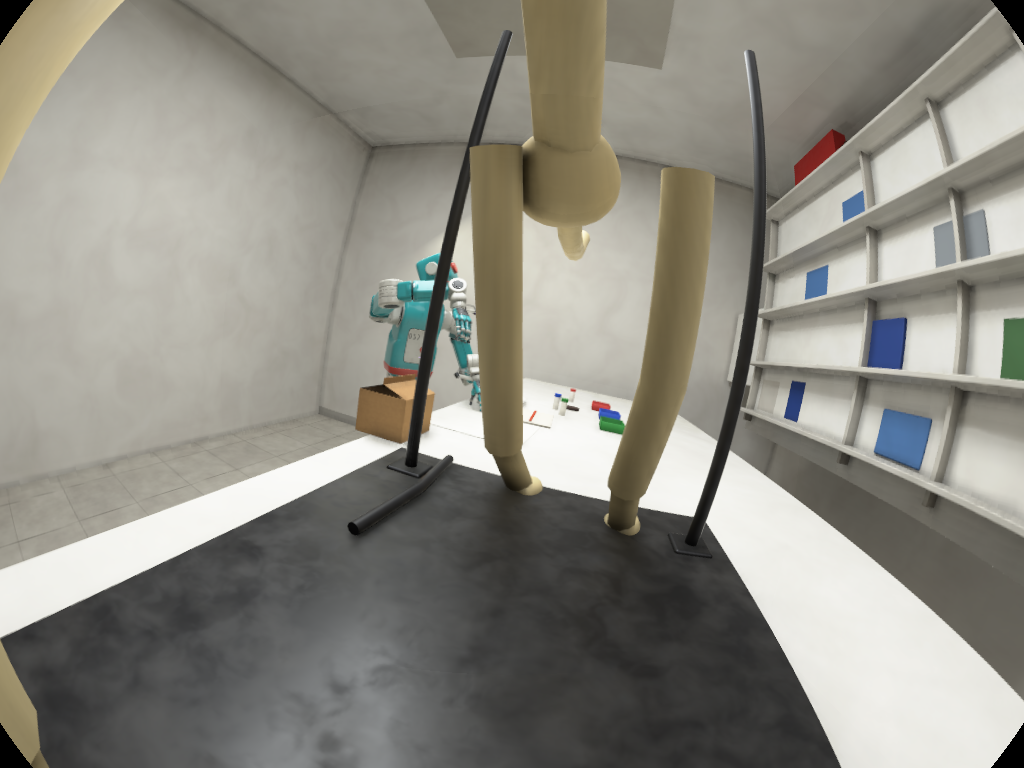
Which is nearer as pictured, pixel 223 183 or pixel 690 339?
pixel 690 339

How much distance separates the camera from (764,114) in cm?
157.2

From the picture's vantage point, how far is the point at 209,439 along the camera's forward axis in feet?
7.25

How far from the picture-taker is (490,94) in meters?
0.49

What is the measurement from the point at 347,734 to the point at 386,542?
22.8cm

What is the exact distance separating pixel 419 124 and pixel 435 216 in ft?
3.09

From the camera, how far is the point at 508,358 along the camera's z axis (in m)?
0.45

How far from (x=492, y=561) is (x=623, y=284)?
9.524 feet

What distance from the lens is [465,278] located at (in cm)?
317.9

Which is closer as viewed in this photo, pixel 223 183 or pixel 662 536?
pixel 662 536

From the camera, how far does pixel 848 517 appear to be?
1503 millimetres

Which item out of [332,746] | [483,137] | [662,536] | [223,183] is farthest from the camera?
[483,137]

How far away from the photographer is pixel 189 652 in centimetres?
13.0

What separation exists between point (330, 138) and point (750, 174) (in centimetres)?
380.3

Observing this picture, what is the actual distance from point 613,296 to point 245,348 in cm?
309.0

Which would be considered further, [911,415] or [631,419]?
[911,415]

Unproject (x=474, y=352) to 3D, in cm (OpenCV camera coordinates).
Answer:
(-32.7, -27.5, 321.4)

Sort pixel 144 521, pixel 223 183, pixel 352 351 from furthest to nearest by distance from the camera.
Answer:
pixel 352 351
pixel 223 183
pixel 144 521

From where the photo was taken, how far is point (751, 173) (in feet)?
7.66

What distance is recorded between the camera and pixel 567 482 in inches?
28.15

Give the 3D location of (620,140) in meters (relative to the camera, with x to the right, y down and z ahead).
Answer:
(0.909, -2.040, 2.546)

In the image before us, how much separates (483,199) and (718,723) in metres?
0.51

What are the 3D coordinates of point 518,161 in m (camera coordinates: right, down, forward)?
(0.007, -0.233, 0.340)
